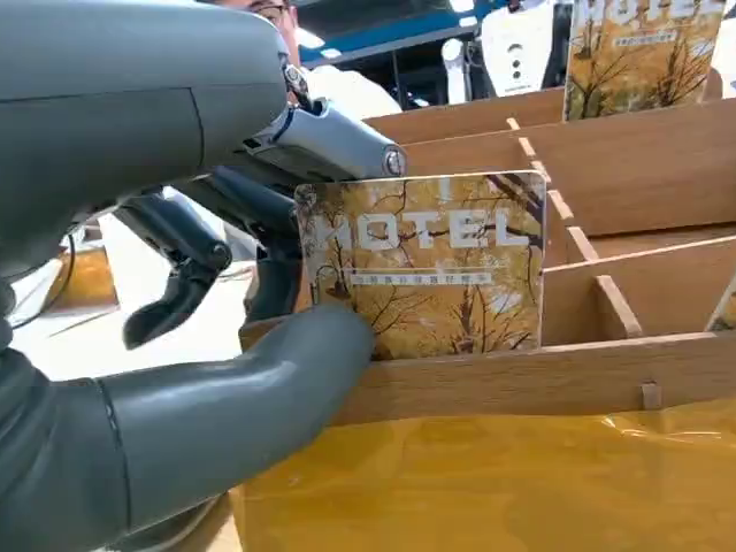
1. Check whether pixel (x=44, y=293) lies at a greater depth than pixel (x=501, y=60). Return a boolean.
false
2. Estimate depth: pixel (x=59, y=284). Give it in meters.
0.593
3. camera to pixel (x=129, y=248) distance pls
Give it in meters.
0.546
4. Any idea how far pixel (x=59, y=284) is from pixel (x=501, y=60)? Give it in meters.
1.743
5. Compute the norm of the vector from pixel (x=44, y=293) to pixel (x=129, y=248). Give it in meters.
0.136
